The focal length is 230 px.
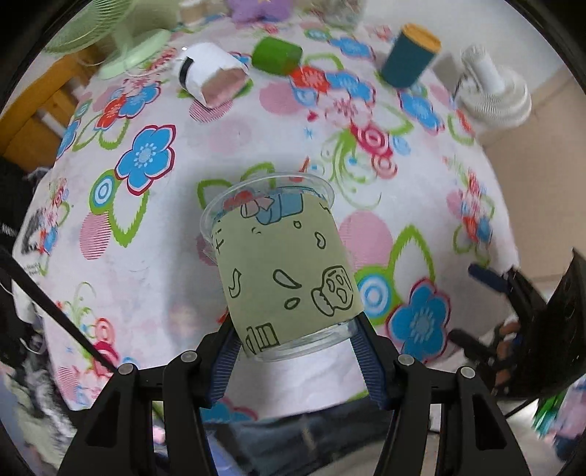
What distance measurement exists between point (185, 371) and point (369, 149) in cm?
24.8

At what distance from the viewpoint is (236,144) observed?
0.667ft

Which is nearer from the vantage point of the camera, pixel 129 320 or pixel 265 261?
pixel 265 261

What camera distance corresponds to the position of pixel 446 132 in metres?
0.239

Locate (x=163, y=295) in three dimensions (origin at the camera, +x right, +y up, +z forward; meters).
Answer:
(-0.119, -0.036, 0.177)

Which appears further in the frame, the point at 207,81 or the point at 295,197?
the point at 207,81

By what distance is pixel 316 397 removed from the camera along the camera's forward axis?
6.90 inches

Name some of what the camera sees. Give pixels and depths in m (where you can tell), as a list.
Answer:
- white fan (494, 95)
- clear plastic cup (282, 264)
- flowered tablecloth (154, 234): 0.184 m

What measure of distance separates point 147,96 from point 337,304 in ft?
1.162

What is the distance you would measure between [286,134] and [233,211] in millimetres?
160

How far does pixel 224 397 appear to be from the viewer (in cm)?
16.7

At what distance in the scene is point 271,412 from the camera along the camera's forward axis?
0.555 feet

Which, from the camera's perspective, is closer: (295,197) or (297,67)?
(295,197)

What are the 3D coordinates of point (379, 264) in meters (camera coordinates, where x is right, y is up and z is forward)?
(0.078, -0.008, 0.199)

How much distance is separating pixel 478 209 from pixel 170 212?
0.366m

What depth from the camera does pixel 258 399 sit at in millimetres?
170

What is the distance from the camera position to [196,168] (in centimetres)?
19.6

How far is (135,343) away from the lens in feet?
0.544
